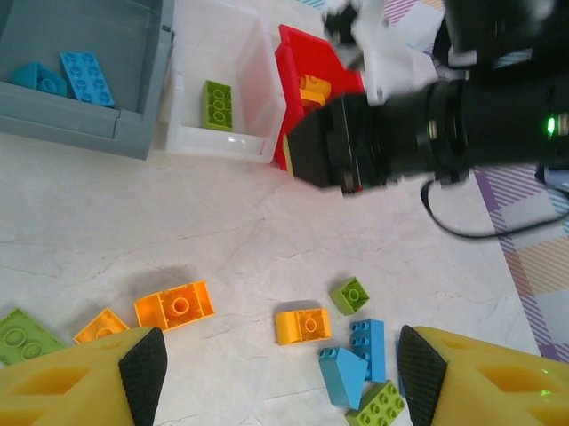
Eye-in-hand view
**Is the gripper going to be short of the green brick at (x=24, y=341) even after moving 0.21 meters in the direction it points? Reply YES or NO.**
NO

**Moving forward 0.8 meters along where it's aimed, does the hand stay short of the white container at (x=222, y=43)? Reply YES or NO.**
NO

**Is the gripper pointing at the white container at (x=222, y=43) tightly enough, meaning within 0.05 meters? Reply YES or NO.**
NO

**sideways offset the small blue brick at (x=368, y=333) vs gripper
(in m) Reply in plain English.**
Close to 0.097 meters to the right.

**What's the lateral misalignment of the green brick at (x=24, y=341) relative to the jaws (m)? Reply in plain English.**
0.187 meters to the left or so.

